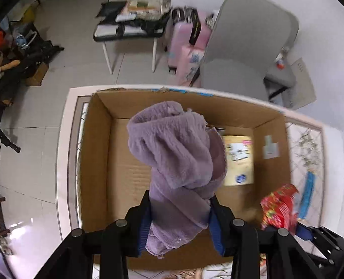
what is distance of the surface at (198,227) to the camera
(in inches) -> 3.8 inches
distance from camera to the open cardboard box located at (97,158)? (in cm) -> 22.9 centimetres
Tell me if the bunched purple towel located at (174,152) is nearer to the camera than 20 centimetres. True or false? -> true
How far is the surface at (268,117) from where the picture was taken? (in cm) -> 26.5 centimetres
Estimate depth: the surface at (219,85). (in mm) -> 699 millimetres
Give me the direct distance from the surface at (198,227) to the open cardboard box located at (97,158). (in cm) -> 19.7 centimetres
